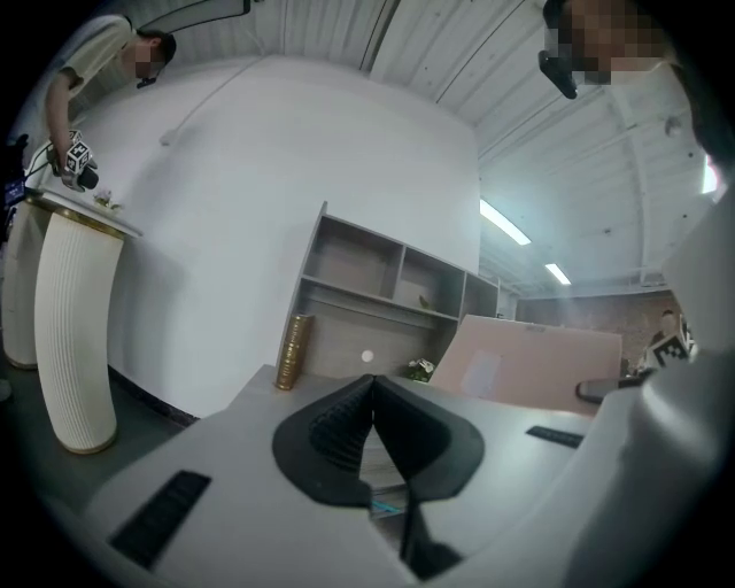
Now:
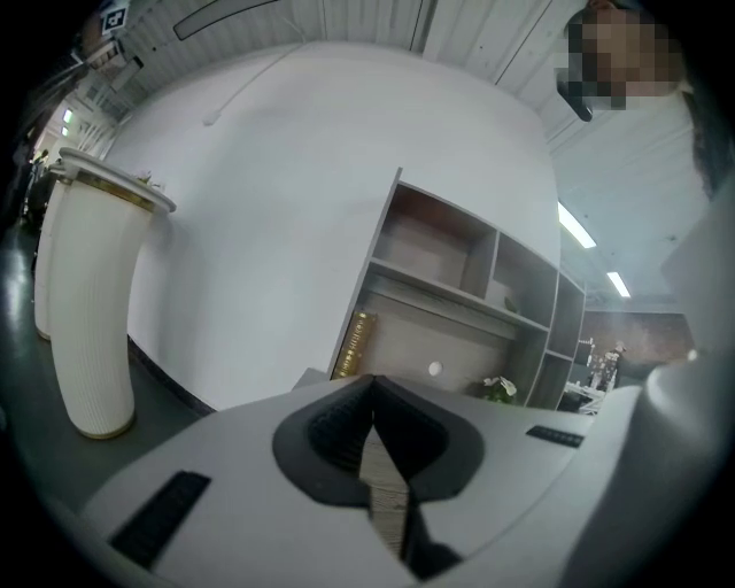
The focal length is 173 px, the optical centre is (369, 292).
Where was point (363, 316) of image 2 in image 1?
[298, 318]
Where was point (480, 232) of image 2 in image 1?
[392, 248]
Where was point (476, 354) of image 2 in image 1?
[400, 342]
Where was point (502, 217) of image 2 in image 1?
[420, 231]
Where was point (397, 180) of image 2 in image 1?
[322, 213]
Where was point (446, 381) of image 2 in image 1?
[378, 366]
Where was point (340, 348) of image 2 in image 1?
[284, 343]
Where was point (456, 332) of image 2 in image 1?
[380, 326]
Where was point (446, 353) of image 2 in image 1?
[375, 342]
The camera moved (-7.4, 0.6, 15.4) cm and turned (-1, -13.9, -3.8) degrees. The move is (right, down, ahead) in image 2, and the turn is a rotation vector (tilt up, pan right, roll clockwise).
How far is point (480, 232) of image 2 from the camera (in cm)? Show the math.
In image 1: (392, 248)
Lens distortion: too large to triangulate
Depth ≈ 43.8 cm
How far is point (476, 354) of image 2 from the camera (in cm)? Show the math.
In image 1: (400, 342)
Lens distortion: too large to triangulate
Depth ≈ 51.1 cm
